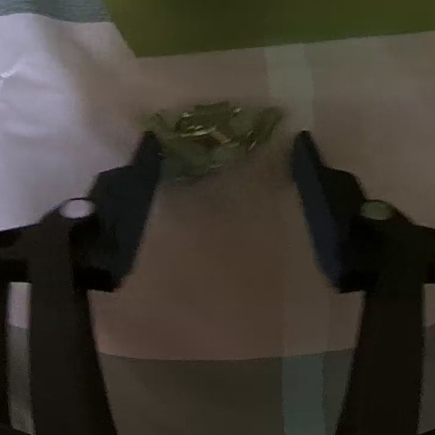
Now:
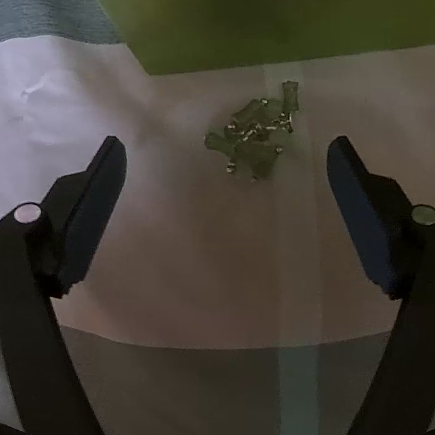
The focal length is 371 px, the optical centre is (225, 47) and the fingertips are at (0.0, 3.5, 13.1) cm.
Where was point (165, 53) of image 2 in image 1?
[153, 31]
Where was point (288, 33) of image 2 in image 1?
[288, 12]
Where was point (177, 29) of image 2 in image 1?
[170, 4]
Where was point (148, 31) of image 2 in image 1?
[134, 4]
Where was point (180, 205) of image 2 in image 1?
[171, 206]
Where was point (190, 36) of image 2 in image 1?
[180, 11]
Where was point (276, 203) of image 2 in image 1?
[277, 204]
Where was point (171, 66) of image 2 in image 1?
[160, 47]
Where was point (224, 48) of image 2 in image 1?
[217, 27]
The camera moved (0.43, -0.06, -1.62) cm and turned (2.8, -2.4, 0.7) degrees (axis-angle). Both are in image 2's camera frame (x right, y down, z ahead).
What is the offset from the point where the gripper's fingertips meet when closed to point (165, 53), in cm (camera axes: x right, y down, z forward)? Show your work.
Match in image 1: (153, 31)
Lens distortion: small
With the camera's turn undone = (153, 31) rotated by (-2.8, 2.4, -0.7) degrees = (169, 50)
Disparity in x = 169 - 165 = 4 px, too small to triangulate
Estimated depth ~ 13.7 cm
Right of the camera = (x - centre x) * depth / focal length = (165 - 225) * 13.7 / 371 = -2.2 cm
Down from the camera = (y - centre y) * depth / focal length = (53 - 47) * 13.7 / 371 = 0.2 cm
Offset = (right, down, depth) - fingertips = (-2.2, 0.2, 13.7) - (0.0, 3.5, 13.1) = (-2.2, -3.3, 0.6) cm
Between the fingers? no
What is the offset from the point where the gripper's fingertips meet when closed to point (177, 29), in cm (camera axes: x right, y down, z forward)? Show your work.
Match in image 1: (170, 4)
Lens distortion: small
With the camera's turn undone = (170, 4) rotated by (-2.8, 2.4, -0.7) degrees = (186, 23)
Disparity in x = 186 - 177 = 9 px, too small to triangulate
Estimated depth ~ 12.2 cm
Right of the camera = (x - centre x) * depth / focal length = (177 - 225) * 12.2 / 371 = -1.6 cm
Down from the camera = (y - centre y) * depth / focal length = (29 - 47) * 12.2 / 371 = -0.6 cm
Offset = (right, down, depth) - fingertips = (-1.6, -0.6, 12.2) - (0.0, 3.5, 13.1) = (-1.6, -4.1, -0.9) cm
Between the fingers? no
